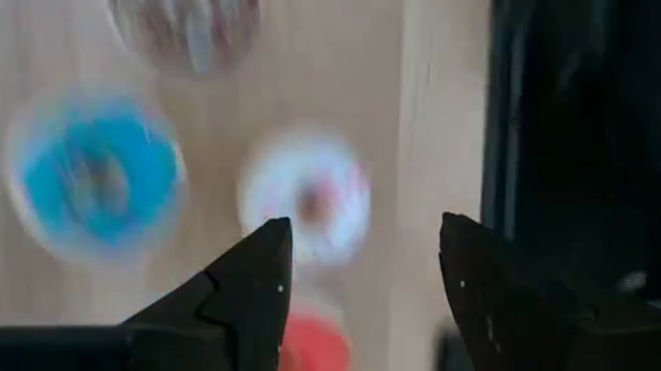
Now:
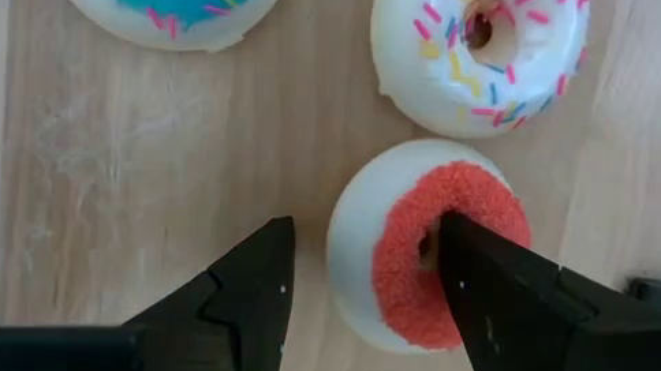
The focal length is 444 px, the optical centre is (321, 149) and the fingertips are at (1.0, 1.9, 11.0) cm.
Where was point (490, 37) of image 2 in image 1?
[315, 214]
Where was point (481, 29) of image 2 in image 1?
[309, 210]
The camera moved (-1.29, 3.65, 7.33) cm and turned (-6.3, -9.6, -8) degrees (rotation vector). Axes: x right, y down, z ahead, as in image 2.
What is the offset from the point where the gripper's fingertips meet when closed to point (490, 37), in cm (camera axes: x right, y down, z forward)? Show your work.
Same point in image 1: (315, 214)
Lens distortion: small
With the camera's turn undone = (315, 214) rotated by (6.3, 9.6, 8) degrees = (384, 169)
Shift in y = 169 - 37 = 132 px
Pixels from centre = 169 - 149 = 20 px
Depth = (focal length * move down - pixels from centre * move ahead) / shift = (444 * 3.65 - 20 * 7.33) / 132 = (1620.6 - 146.6) / 132 = 1474 / 132 = 11.2 cm
Right of the camera = (x - centre x) * depth / focal length = (490 - 321) * 11.2 / 444 = 4.3 cm
Down from the camera = (y - centre y) * depth / focal length = (37 - 149) * 11.2 / 444 = -2.8 cm
From the fingertips = (right, down, depth) - fingertips = (4.3, -2.8, 11.2) - (1.0, 1.9, 11.0) = (3.3, -4.7, 0.2) cm
Between the fingers? no
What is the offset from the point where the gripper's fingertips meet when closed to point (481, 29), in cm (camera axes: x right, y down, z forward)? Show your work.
Same point in image 1: (309, 210)
Lens distortion: small
With the camera's turn undone = (309, 210) rotated by (6.3, 9.6, 8) degrees = (378, 164)
Shift in y = 164 - 29 = 135 px
Pixels from centre = 164 - 149 = 15 px
Depth = (focal length * move down - pixels from centre * move ahead) / shift = (444 * 3.65 - 15 * 7.33) / 135 = (1620.6 - 109.95) / 135 = 1510.65 / 135 = 11.2 cm
Right of the camera = (x - centre x) * depth / focal length = (481 - 321) * 11.2 / 444 = 4.0 cm
Down from the camera = (y - centre y) * depth / focal length = (29 - 149) * 11.2 / 444 = -3.0 cm
From the fingertips = (right, down, depth) - fingertips = (4.0, -3.0, 11.2) - (1.0, 1.9, 11.0) = (3.0, -4.9, 0.2) cm
Between the fingers? no
